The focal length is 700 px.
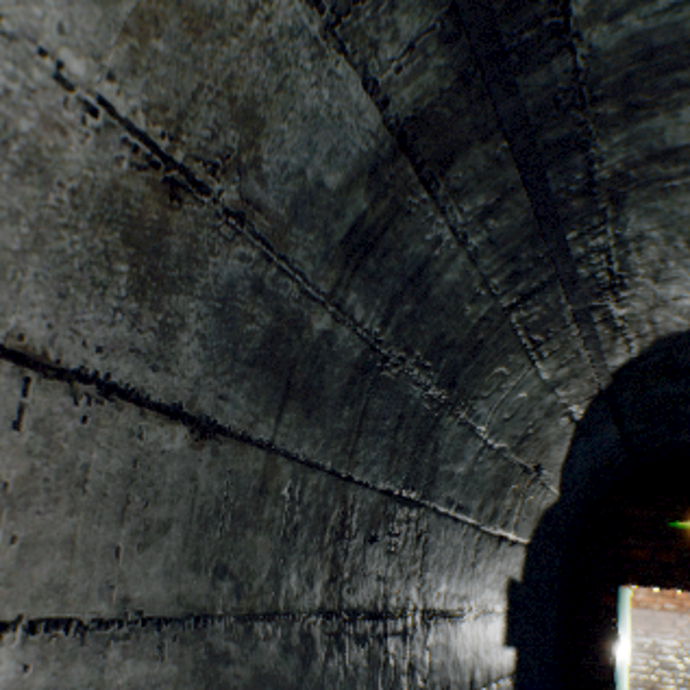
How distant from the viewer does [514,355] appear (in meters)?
2.39

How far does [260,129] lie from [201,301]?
28 centimetres

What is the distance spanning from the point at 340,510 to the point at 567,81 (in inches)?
39.9

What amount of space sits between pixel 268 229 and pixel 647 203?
116cm

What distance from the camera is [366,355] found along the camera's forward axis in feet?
5.44

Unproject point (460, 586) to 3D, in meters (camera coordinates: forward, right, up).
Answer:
(2.57, 0.44, -0.93)

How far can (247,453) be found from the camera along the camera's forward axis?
4.26 feet

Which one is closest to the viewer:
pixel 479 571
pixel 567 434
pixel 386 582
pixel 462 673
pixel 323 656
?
pixel 323 656

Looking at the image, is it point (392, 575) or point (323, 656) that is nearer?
point (323, 656)

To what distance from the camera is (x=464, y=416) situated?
233 cm

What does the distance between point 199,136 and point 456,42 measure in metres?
0.50

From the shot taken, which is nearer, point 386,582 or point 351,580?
point 351,580

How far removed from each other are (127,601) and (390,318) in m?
0.94

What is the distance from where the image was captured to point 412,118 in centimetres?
137

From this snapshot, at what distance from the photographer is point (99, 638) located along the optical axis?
939 mm

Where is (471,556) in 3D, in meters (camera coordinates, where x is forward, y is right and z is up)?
(2.69, 0.50, -0.85)

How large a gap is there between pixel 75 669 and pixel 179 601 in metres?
0.24

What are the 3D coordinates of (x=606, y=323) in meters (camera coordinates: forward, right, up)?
(2.57, 0.92, 0.05)

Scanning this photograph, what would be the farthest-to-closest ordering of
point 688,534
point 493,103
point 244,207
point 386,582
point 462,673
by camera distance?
point 688,534 → point 462,673 → point 386,582 → point 493,103 → point 244,207

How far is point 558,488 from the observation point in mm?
3950

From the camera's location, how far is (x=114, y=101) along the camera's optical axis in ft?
3.04

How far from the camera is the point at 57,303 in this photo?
90cm

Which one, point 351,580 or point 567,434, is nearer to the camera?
point 351,580
